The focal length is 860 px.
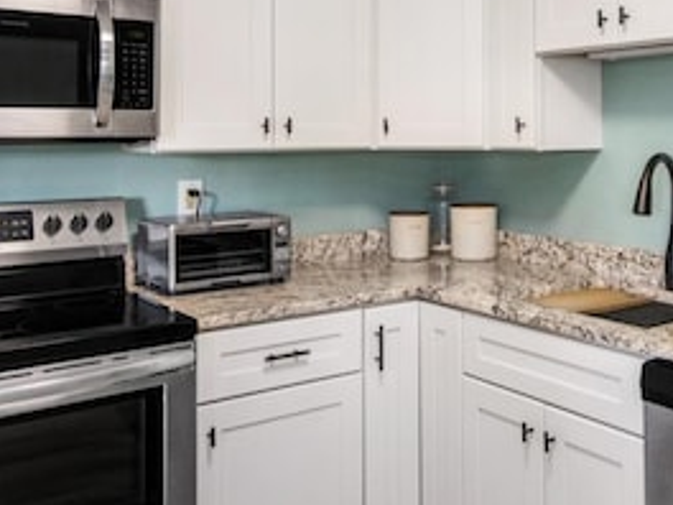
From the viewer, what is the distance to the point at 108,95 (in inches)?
94.2

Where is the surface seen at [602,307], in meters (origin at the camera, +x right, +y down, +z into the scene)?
(0.74, 0.15, 2.31)

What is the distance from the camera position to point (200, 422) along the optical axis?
7.64ft

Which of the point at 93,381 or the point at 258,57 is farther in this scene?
the point at 258,57

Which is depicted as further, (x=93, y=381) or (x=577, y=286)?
(x=577, y=286)

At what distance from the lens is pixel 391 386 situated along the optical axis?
8.64 ft

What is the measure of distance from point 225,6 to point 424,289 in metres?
1.07

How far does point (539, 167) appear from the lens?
121 inches

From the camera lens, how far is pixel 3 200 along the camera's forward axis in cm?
260

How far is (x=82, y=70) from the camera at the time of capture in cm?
239

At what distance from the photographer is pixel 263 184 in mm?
3074

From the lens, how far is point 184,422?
2.25 metres

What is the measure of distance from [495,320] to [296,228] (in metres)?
1.03

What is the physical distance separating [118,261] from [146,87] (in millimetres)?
557

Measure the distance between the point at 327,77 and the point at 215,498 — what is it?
135 centimetres

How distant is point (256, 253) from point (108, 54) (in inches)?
29.7

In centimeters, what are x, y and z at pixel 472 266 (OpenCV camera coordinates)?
(49, 5, 304)

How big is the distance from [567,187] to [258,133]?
1.09 metres

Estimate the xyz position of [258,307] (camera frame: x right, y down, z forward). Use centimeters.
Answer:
(-20, 14, 240)

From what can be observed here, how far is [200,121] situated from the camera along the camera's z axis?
2642 mm

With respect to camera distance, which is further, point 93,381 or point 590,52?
point 590,52
